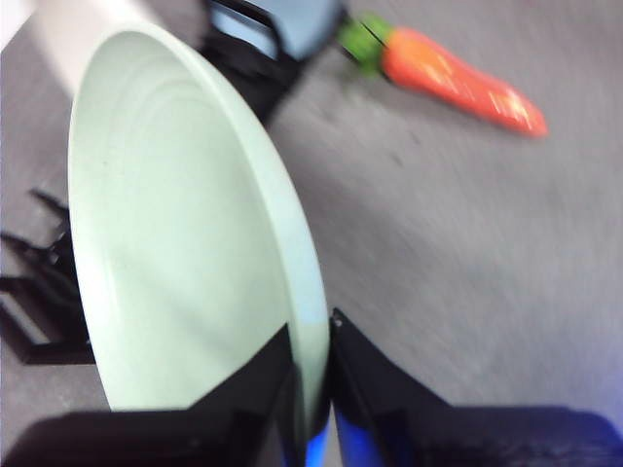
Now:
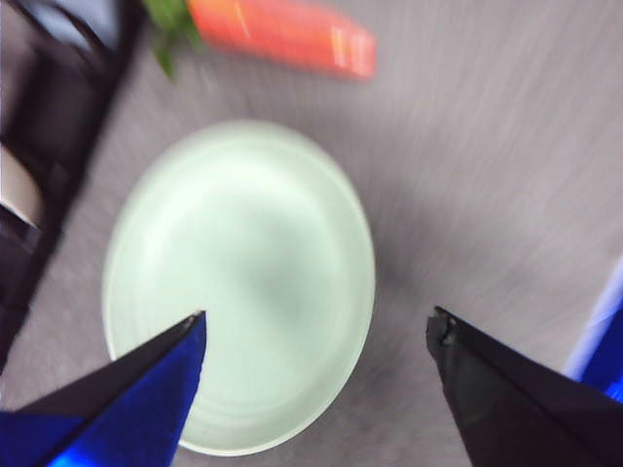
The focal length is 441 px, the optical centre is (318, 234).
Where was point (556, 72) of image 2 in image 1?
out of view
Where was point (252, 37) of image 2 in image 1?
[441, 85]
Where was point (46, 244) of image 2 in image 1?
hidden
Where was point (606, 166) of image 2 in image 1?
out of view
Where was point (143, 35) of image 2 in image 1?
[314, 52]
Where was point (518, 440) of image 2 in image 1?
on the gripper
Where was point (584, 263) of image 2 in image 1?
out of view
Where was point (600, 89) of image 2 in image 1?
out of view
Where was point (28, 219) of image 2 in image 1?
hidden
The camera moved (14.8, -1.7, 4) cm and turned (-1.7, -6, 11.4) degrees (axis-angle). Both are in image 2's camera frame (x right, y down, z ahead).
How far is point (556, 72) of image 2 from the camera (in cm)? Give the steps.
Match in image 1: out of view, so can't triangulate
Depth by eye: about 23.3 cm
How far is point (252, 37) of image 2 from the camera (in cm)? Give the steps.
Match in image 1: (441, 85)
Lens distortion: small
With the camera's turn undone = (441, 85) rotated by (1.7, 6, -11.4) degrees = (459, 38)
Parallax in x = 459 - 252 = 207 px
Pixels from centre = 459 - 318 = 141 px
Depth = (focal length * move right - pixels from centre * move ahead) / parallax = (441 * 14.8 - 141 * 4) / 207 = (6526.8 - 564) / 207 = 5962.8 / 207 = 28.8 cm
